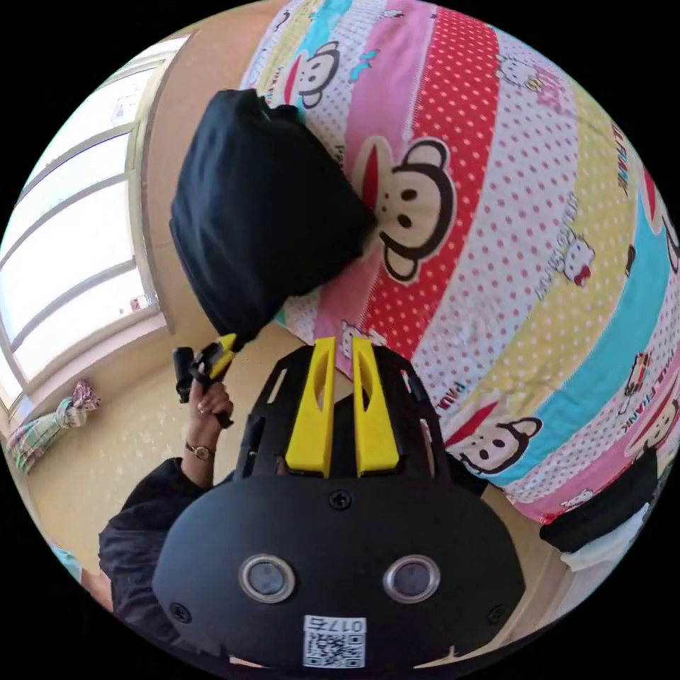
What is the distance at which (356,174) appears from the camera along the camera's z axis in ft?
0.504

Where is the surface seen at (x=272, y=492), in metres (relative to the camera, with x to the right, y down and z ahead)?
(-0.018, 0.041, 0.045)

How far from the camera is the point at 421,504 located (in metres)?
0.041

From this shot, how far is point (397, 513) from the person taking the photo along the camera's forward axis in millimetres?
40

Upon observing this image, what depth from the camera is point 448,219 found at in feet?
0.405

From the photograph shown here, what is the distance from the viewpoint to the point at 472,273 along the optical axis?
0.129m

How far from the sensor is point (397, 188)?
0.452 ft

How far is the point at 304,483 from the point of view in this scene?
0.048 meters

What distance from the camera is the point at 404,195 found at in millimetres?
138

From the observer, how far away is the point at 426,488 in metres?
0.045
